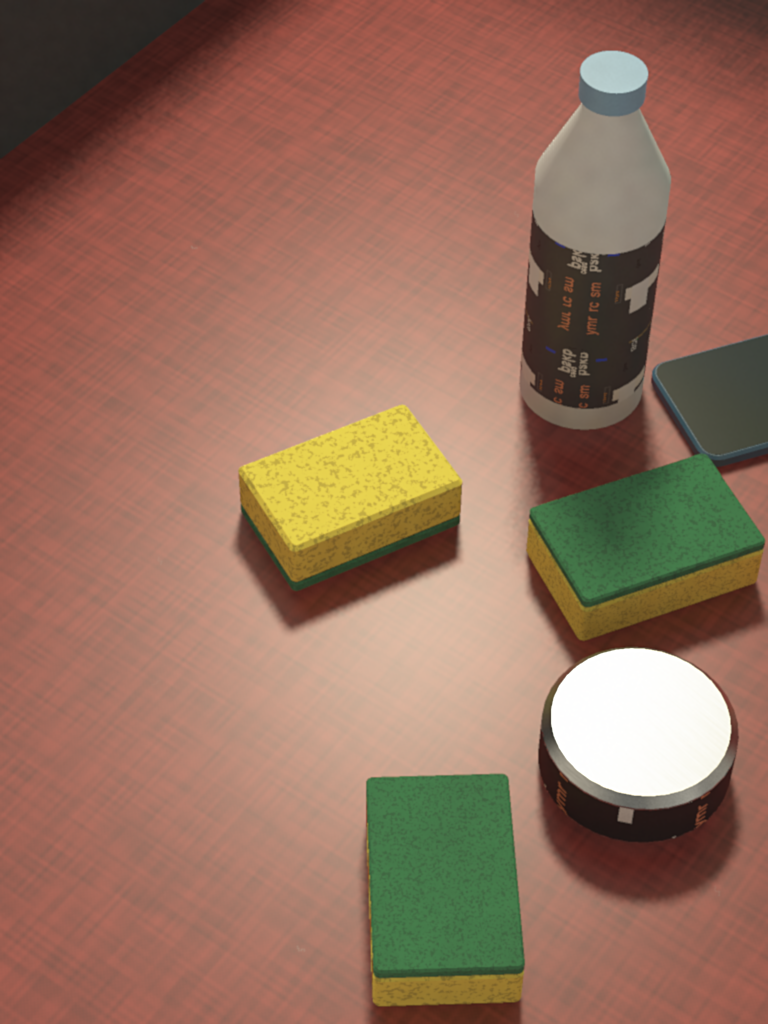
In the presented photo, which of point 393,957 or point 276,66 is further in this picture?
point 276,66

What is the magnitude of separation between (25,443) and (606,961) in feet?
1.300

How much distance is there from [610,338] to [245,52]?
0.363 m

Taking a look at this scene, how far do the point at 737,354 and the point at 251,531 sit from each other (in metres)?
0.271

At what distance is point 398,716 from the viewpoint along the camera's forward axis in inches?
39.00

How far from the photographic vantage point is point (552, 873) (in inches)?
36.92

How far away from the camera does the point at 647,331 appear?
1.078 m

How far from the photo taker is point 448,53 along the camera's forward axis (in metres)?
1.304

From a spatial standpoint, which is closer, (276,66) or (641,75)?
(641,75)

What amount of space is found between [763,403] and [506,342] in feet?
0.450

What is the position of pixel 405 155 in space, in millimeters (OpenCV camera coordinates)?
(12, -202, 1243)

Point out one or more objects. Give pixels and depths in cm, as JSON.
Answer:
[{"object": "bottle", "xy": [595, 253], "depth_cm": 101.6}]

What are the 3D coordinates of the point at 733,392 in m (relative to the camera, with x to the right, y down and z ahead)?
(0.177, -0.060, 1.112)

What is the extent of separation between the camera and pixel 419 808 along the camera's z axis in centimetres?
92.3

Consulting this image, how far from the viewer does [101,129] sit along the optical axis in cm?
125.6

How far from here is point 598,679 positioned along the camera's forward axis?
0.961 metres

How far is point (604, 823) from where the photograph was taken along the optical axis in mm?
937

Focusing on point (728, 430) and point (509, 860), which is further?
point (728, 430)
